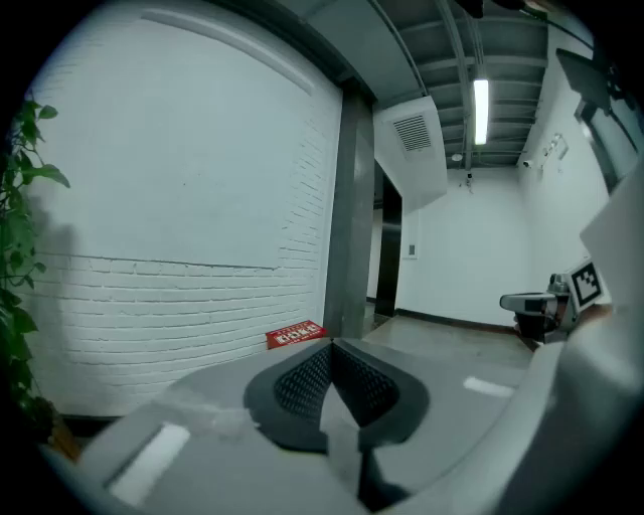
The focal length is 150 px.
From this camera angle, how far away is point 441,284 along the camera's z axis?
7.971 ft

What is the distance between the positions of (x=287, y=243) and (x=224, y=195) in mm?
474

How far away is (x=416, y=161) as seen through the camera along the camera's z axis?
178.1 cm

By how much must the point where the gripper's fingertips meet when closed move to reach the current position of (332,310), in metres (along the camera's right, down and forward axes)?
(0.060, 0.362, 1.079)

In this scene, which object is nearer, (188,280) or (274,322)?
(188,280)

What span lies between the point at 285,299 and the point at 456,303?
300.9 centimetres

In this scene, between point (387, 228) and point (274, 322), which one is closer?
point (274, 322)

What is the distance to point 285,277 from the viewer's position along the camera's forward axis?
0.996 meters

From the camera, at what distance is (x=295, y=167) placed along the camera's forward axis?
3.197ft

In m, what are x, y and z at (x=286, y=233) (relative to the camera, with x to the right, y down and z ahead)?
(-0.250, -0.167, 0.980)

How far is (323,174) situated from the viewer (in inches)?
46.66

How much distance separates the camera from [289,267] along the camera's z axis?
1.017m

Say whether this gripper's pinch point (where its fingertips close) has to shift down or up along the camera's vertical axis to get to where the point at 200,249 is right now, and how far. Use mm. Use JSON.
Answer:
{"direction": "up", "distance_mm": 97}

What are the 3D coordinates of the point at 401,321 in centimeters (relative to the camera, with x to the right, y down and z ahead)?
(142.5, 114.4, 249.2)

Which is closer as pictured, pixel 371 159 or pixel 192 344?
pixel 192 344

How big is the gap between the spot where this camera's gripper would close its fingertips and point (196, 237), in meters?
0.800

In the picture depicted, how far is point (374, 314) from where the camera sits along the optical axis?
2.853 metres

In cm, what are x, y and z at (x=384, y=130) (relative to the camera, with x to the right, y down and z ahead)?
(70.6, -150.2, 138.3)

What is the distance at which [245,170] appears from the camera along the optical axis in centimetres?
72.9

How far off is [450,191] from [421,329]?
2.632 metres

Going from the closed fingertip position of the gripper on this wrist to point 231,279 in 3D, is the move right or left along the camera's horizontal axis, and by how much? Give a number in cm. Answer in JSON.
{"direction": "left", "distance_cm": 50.3}

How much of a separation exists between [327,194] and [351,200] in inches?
8.92

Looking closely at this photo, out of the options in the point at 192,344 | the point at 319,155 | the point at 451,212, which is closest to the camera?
the point at 192,344

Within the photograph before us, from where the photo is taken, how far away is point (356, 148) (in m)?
1.146

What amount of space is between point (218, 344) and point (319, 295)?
793 mm

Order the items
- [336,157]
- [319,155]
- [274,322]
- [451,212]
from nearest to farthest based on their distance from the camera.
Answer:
[274,322] → [319,155] → [336,157] → [451,212]

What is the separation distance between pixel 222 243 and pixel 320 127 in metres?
1.278
